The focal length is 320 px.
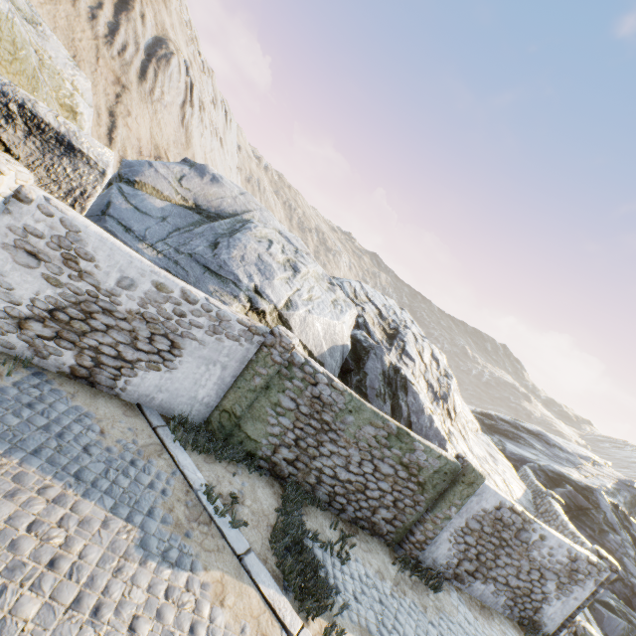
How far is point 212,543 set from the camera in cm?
554

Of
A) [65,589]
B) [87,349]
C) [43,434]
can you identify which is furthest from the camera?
[87,349]

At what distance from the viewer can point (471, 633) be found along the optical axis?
790cm

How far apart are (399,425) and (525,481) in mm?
16104

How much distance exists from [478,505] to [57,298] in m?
11.3

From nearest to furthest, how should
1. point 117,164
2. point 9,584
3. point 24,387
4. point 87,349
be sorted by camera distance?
point 9,584
point 24,387
point 87,349
point 117,164

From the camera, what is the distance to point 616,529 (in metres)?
16.7

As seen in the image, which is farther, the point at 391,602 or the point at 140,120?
the point at 140,120

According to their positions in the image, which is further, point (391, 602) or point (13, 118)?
point (391, 602)

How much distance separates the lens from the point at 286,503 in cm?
718

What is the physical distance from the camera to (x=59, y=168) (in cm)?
664

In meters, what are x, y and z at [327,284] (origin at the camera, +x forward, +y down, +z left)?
(12.72, -1.33, -0.38)

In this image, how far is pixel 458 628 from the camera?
305 inches

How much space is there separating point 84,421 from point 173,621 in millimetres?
3675

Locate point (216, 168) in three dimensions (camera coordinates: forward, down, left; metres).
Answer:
(35.75, -16.81, 11.45)

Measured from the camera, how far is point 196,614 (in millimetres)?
4457

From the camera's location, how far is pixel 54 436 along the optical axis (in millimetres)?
5348

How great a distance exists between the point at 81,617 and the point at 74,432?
2901 millimetres

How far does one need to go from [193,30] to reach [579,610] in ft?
242

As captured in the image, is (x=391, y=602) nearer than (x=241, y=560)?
No

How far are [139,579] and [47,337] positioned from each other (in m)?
4.74

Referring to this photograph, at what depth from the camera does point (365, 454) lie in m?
8.28

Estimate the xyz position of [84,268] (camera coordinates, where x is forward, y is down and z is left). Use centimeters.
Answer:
(611, -94, 447)
